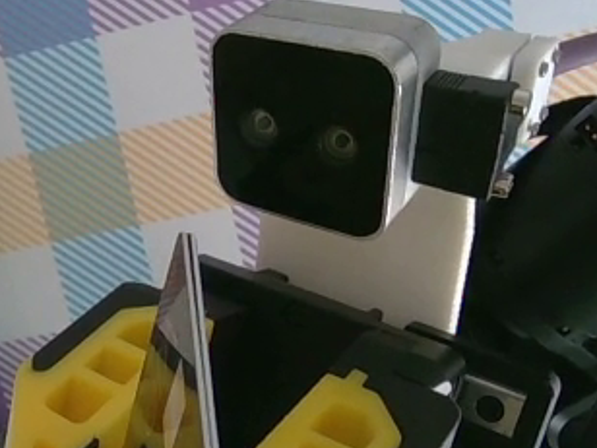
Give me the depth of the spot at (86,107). 68.7 centimetres
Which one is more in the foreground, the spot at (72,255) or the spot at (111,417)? the spot at (111,417)
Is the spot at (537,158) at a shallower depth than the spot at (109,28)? yes
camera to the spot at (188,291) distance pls 9.6 centimetres
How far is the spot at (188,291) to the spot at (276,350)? 8.4 centimetres
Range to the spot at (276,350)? 17.8 centimetres
